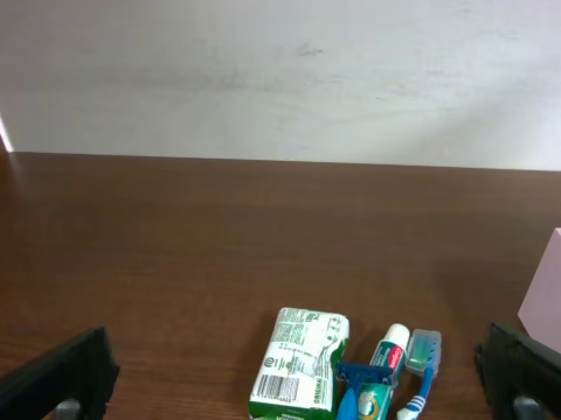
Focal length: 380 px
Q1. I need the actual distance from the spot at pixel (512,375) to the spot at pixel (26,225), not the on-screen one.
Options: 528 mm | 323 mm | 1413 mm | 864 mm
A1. 528 mm

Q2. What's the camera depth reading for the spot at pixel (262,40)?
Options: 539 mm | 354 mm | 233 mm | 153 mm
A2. 539 mm

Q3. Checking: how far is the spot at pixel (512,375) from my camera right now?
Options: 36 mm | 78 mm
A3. 78 mm

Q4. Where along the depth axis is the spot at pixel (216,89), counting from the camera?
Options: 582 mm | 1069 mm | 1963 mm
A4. 582 mm

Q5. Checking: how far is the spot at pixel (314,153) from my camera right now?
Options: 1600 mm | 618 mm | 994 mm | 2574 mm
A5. 618 mm

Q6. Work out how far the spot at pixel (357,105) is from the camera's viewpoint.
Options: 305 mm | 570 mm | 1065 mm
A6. 570 mm

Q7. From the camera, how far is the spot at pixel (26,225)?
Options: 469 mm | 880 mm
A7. 469 mm

